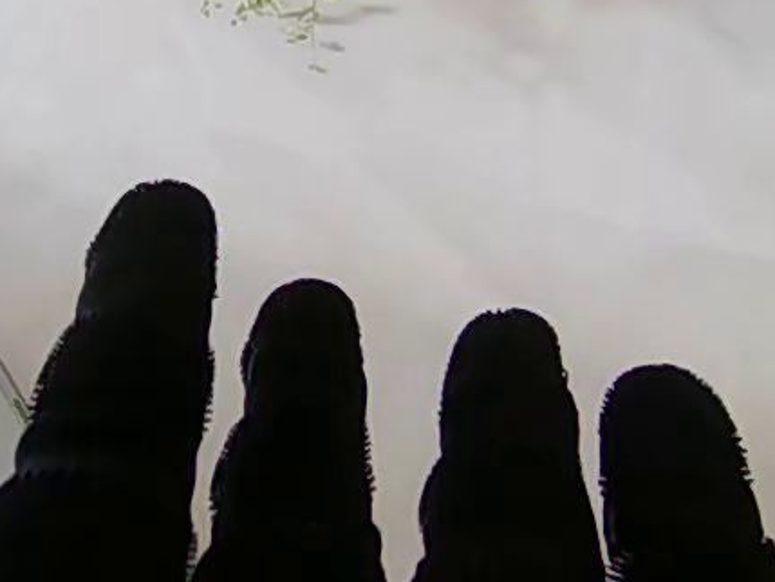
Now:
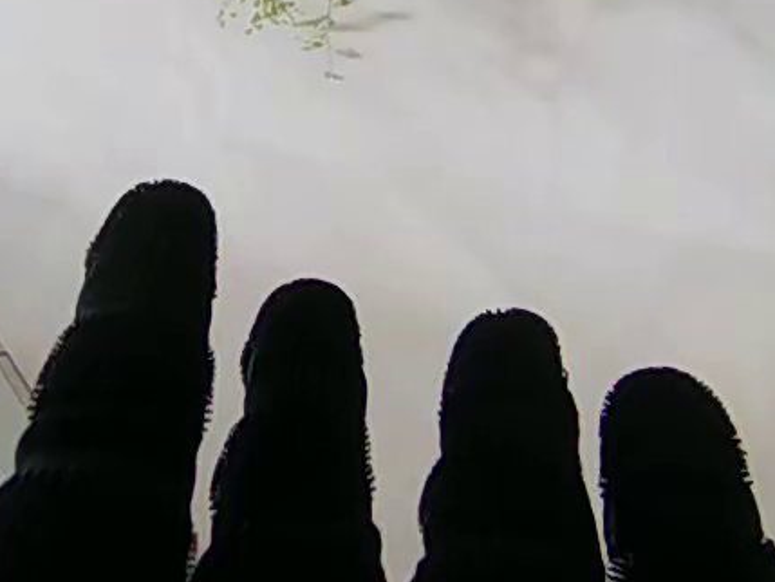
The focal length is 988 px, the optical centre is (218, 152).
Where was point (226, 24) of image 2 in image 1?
[211, 14]
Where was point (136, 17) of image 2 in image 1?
[121, 5]
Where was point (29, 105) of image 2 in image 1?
[14, 92]
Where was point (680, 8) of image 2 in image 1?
[662, 7]
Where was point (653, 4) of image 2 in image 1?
[635, 3]
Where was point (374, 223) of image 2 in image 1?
[355, 216]
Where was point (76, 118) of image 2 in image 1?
[60, 106]
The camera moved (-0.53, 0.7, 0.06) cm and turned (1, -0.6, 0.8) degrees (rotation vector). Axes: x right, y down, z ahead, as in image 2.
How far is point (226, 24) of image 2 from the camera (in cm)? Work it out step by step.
Same point in image 1: (211, 14)
Lens distortion: small
Corrected for the turn = (211, 14) rotated by (-1, 0.6, -0.8) degrees = (220, 32)
Disparity in y = 32 - 24 = 8 px, too small to triangulate
Estimated depth ≈ 84.0 cm
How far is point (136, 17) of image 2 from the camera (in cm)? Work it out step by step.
Same point in image 1: (121, 5)
Lens distortion: small
Corrected for the turn = (121, 5) rotated by (-1, 0.6, -0.8) degrees = (130, 24)
Disparity in y = 24 - 17 = 7 px, too small to triangulate
Estimated depth ≈ 89.1 cm
